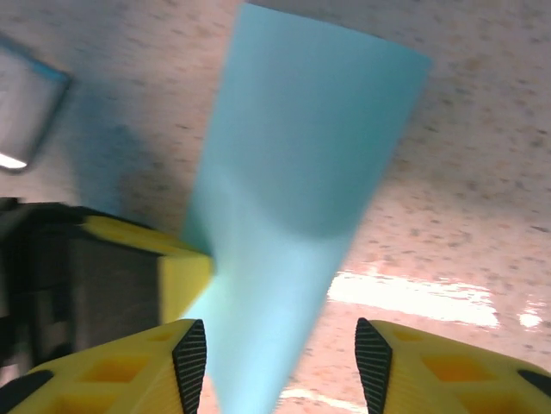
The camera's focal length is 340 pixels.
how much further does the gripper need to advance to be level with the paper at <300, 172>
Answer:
That'd be 72 millimetres.
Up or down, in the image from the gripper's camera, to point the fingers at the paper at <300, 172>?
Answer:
The gripper should go up.
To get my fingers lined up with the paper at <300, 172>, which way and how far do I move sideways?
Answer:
9 millimetres to the right, approximately.
